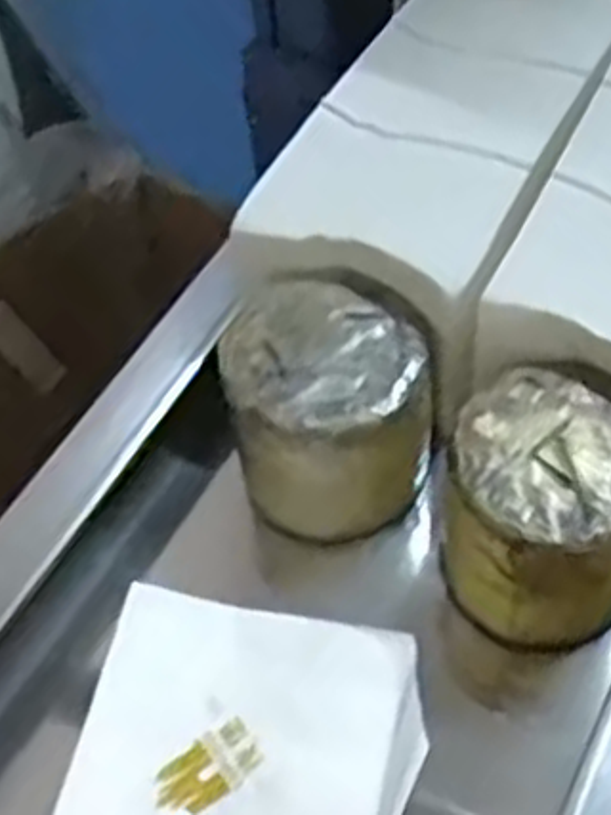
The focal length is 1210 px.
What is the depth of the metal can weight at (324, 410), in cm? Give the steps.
Opposite edges: (324, 279), (324, 543)
Real span ≈ 12.7 cm
Span in pixels = 543 - 279 = 264 px
Distance from the camera = focal length · real span / span in pixels = 1210 · 12.7 / 264 = 58.2 cm
